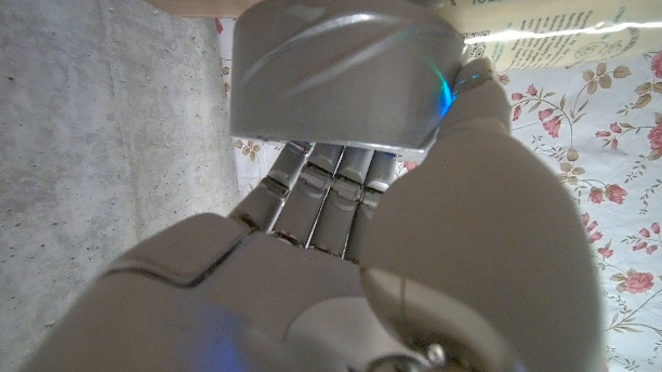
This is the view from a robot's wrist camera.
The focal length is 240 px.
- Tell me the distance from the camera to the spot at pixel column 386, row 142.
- About 0.092 m.
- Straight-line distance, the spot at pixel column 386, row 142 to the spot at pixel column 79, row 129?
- About 0.497 m.
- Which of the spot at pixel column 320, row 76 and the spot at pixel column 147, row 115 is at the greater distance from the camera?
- The spot at pixel column 147, row 115.
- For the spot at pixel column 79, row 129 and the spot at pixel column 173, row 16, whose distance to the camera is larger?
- The spot at pixel column 173, row 16.
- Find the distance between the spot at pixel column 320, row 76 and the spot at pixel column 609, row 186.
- About 0.668 m.
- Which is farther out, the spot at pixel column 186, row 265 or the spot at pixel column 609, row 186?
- The spot at pixel column 609, row 186.
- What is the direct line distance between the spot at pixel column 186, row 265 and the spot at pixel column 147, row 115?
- About 0.553 m.
